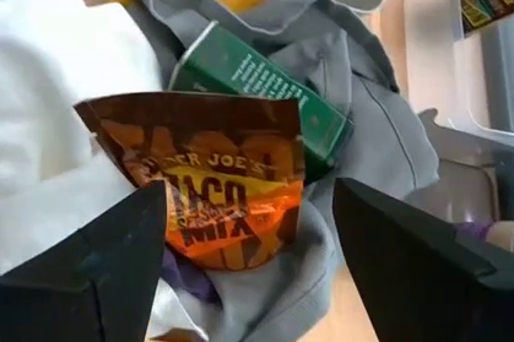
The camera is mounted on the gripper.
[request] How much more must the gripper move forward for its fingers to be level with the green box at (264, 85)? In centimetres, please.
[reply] 7.7
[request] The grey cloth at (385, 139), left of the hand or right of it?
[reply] right
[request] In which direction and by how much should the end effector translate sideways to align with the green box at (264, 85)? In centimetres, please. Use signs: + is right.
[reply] 1.5
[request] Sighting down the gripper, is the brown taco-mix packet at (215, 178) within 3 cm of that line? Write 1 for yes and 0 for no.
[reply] 1
